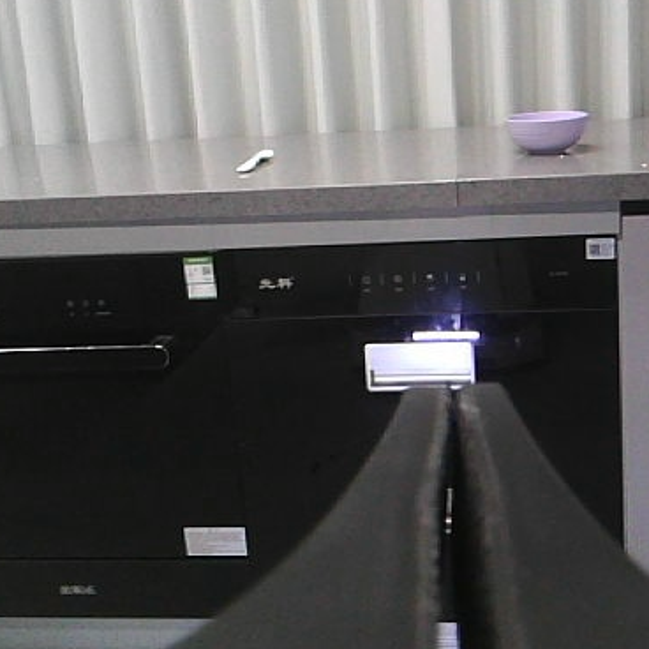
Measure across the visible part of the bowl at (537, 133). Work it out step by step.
True size ≈ 11.6 cm
Edge pixels: (510, 133), (582, 133)
Size in the image = 582 - 510 = 72 px
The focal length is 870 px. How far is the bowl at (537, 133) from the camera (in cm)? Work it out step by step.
Distance = focal length * true size / size in the image = 870 * 11.6 / 72 = 140.2 cm
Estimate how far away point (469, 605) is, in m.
0.081
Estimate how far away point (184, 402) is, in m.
1.311
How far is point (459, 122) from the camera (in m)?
1.871
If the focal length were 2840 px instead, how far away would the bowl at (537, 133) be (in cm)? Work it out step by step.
Distance = focal length * true size / size in the image = 2840 * 11.6 / 72 = 457.6 cm
